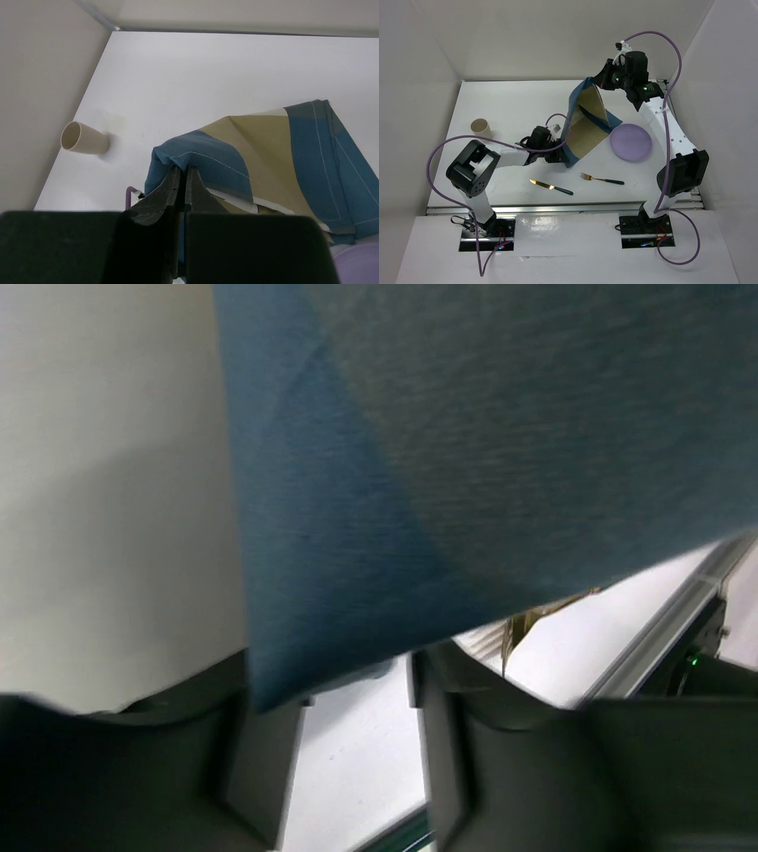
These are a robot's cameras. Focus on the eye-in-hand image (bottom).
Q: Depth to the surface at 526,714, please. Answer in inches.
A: 2.8in
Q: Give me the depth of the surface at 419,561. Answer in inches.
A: 3.3in
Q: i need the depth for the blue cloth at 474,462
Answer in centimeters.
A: 7.6cm
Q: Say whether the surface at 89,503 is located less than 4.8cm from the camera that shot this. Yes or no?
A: no
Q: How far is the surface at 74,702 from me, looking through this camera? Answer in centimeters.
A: 11.7cm
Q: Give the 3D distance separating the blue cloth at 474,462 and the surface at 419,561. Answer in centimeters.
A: 1.9cm
